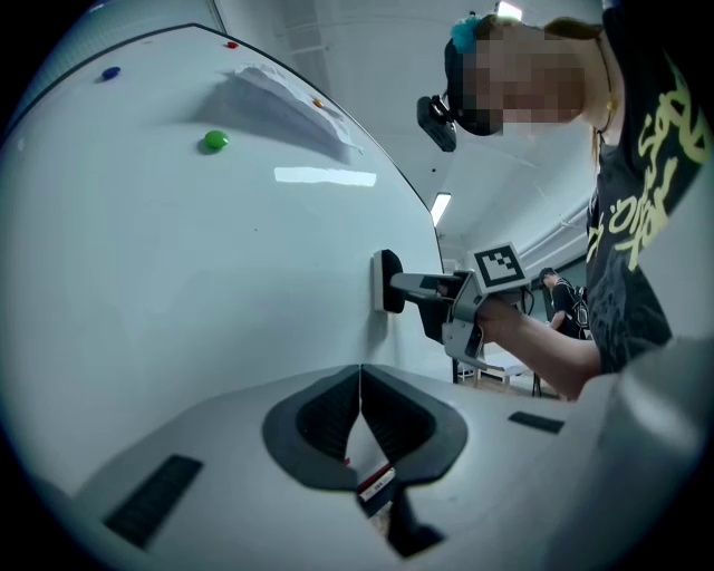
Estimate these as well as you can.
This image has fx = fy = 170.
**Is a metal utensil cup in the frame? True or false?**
false

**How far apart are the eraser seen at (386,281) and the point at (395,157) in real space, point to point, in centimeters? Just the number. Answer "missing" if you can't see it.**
274.3

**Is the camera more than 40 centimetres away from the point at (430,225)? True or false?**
true

